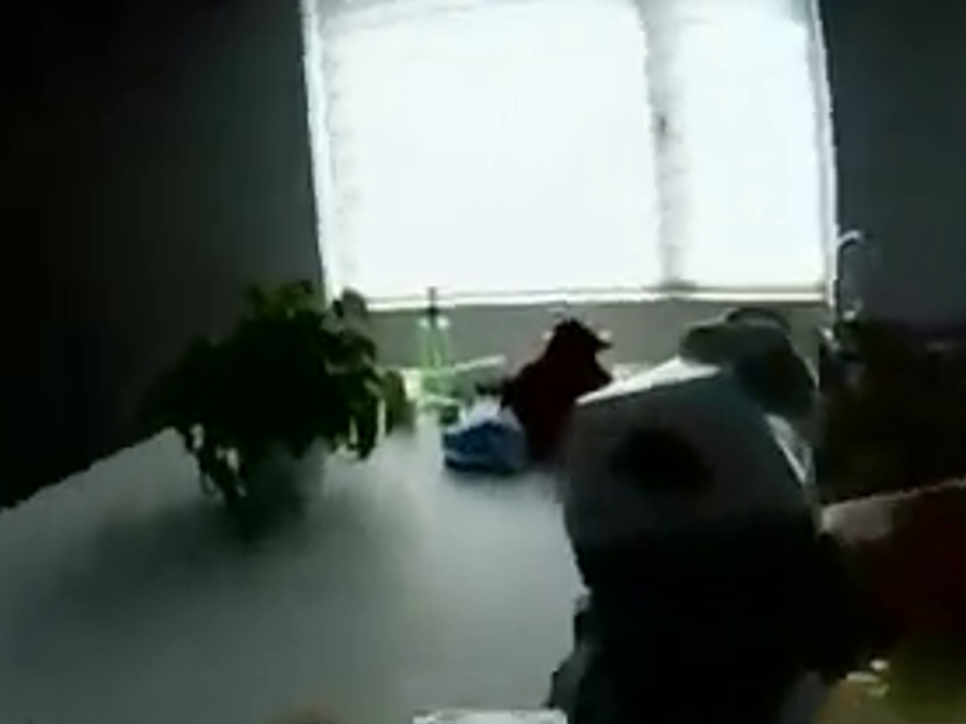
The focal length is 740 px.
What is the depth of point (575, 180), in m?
2.39
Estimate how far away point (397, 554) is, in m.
0.94
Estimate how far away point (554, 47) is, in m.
2.25
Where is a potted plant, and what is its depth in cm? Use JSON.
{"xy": [271, 393], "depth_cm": 103.7}
